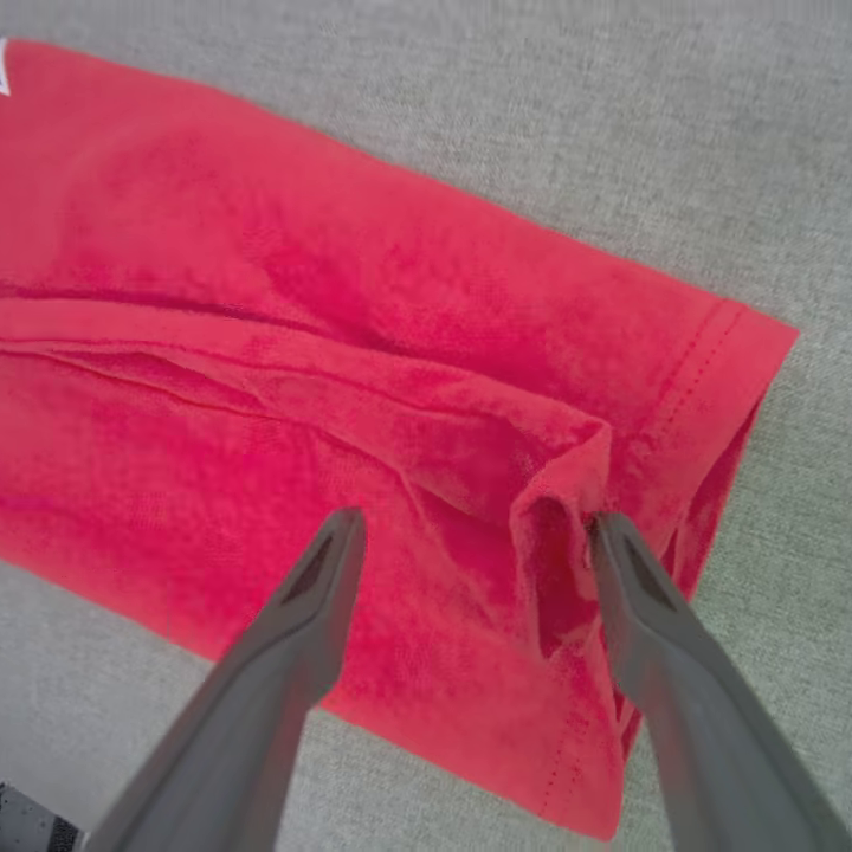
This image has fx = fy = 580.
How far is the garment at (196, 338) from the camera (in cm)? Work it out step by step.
True size ≈ 14.1 cm
Edges: (90, 599), (286, 121)
Apparent size = √((286 − 90)² + (599 − 121)²) = 517 px
Distance from the camera = focal length × true size ÷ apparent size = 580 × 14.1 ÷ 517 = 15.8 cm
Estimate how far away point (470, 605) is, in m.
0.136
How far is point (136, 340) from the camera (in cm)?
14.9
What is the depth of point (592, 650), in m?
0.127
